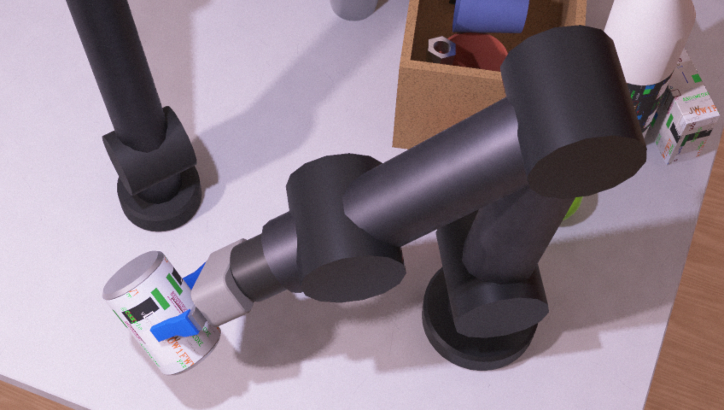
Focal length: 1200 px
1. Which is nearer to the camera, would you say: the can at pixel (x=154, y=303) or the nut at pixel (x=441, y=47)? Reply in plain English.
Measured from the camera, the closer of the can at pixel (x=154, y=303) and the nut at pixel (x=441, y=47) is the can.
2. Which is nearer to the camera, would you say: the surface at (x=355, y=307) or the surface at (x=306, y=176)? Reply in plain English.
Measured from the camera, the closer of the surface at (x=355, y=307) and the surface at (x=306, y=176) is the surface at (x=306, y=176).
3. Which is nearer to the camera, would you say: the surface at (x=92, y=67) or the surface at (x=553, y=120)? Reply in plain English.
Measured from the camera, the closer of the surface at (x=92, y=67) and the surface at (x=553, y=120) is the surface at (x=553, y=120).
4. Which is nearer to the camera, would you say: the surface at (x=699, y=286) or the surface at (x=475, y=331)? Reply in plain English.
Measured from the camera, the closer of the surface at (x=699, y=286) and the surface at (x=475, y=331) is the surface at (x=475, y=331).
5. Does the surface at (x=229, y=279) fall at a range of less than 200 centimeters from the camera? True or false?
true
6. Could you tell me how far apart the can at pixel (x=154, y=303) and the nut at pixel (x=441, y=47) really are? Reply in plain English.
The segment joining the can at pixel (x=154, y=303) and the nut at pixel (x=441, y=47) has a length of 48 centimeters.
